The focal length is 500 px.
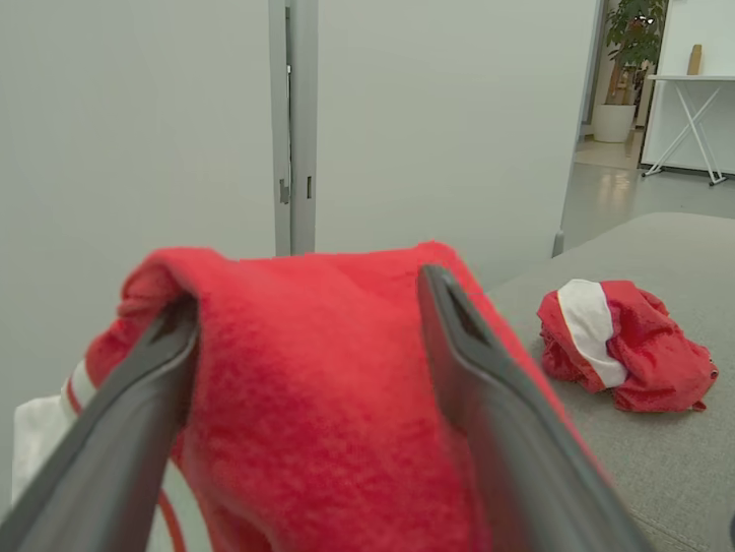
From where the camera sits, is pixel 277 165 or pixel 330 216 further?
pixel 330 216

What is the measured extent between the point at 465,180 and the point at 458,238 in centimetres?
12.7

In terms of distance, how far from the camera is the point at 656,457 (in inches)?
17.16

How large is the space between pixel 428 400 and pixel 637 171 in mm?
4759

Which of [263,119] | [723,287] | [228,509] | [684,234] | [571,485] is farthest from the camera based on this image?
[684,234]

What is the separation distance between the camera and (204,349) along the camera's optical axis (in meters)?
0.084

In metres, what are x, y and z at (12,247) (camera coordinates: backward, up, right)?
(-0.465, 0.029, -0.363)

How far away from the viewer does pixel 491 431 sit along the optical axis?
7.6cm

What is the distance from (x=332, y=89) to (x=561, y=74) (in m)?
0.779

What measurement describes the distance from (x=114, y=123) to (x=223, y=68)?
0.521 ft

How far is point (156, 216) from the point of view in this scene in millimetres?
578

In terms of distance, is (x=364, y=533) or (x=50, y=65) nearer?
(x=364, y=533)

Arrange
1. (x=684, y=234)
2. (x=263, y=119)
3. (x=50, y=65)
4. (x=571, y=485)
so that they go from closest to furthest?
(x=571, y=485), (x=50, y=65), (x=263, y=119), (x=684, y=234)

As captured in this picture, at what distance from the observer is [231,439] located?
0.278ft

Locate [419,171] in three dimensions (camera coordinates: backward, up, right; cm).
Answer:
(-94.2, 19.8, 9.8)

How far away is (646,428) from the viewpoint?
45.9cm

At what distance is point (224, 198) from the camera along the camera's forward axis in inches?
25.39

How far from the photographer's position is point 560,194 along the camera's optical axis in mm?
1447

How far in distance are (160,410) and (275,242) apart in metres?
0.673

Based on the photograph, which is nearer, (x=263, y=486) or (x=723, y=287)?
(x=263, y=486)

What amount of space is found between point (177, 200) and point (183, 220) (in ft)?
0.086

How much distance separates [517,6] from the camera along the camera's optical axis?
102.8 cm

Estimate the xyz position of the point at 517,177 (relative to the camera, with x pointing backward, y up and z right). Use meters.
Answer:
(-1.232, 0.239, 0.358)
